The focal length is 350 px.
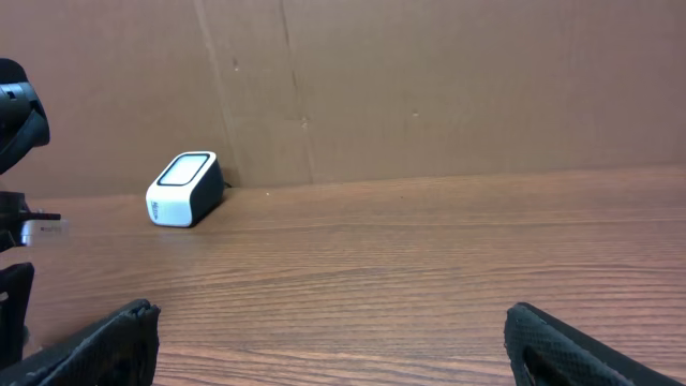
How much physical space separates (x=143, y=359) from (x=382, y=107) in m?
0.540

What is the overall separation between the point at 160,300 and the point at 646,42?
0.726 metres

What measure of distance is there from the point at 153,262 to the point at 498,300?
43.6 cm

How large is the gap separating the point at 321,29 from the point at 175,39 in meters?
0.256

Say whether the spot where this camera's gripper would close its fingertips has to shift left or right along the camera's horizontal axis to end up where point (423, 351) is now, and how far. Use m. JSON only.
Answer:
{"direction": "right", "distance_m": 0.072}

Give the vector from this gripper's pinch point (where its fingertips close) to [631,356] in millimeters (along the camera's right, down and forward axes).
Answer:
(226, 93, 172)

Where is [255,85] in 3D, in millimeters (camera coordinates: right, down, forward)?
(-146, -184, 600)

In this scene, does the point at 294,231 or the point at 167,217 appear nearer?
the point at 294,231

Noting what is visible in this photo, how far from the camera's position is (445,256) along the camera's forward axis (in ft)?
1.337

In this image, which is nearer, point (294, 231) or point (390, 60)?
point (294, 231)

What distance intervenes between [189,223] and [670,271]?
60.5 cm

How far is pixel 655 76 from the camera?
0.498 metres

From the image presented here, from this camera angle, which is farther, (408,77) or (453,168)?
(453,168)

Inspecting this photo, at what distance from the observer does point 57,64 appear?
2.147ft

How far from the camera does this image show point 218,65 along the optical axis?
59.7 cm

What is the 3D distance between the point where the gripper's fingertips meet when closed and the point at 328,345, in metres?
0.243

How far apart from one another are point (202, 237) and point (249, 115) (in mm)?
234

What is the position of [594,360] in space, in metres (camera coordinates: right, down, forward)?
(0.047, 0.031, 0.064)

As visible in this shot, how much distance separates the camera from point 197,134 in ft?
2.167

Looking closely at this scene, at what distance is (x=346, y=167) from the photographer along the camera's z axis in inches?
25.06

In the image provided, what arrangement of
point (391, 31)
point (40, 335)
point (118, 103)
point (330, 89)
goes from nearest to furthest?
1. point (40, 335)
2. point (391, 31)
3. point (330, 89)
4. point (118, 103)

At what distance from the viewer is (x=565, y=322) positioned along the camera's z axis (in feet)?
0.994

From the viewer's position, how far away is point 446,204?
1.703 feet

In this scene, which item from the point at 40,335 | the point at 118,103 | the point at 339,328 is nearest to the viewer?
the point at 339,328

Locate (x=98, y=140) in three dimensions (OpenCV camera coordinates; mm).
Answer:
(-498, -104, 710)

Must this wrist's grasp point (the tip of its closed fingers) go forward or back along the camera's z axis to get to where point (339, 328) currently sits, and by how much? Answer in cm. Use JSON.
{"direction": "forward", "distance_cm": 23.5}

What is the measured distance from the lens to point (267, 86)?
0.598 metres
